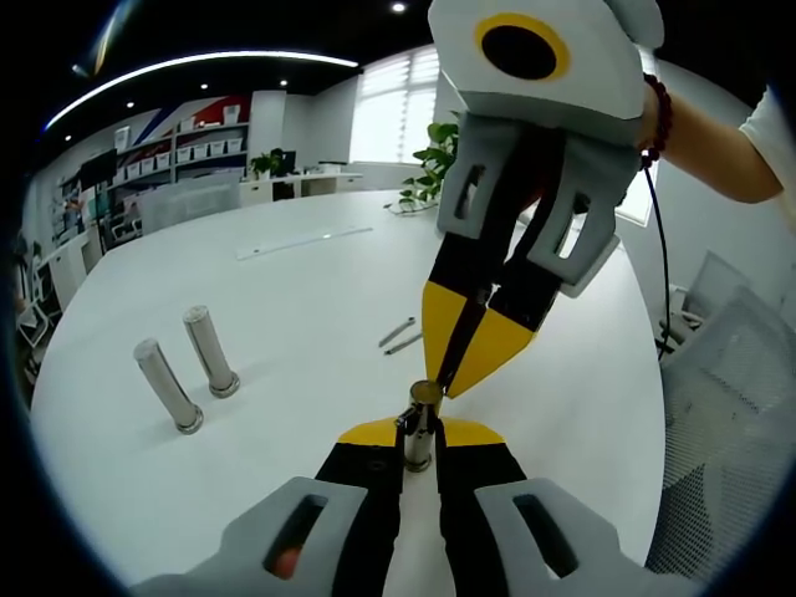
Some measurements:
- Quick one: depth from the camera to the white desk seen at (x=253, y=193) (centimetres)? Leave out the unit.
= 216.6
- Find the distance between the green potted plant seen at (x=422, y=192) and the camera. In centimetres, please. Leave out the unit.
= 68.2
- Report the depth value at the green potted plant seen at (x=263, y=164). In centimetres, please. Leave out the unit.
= 246.3
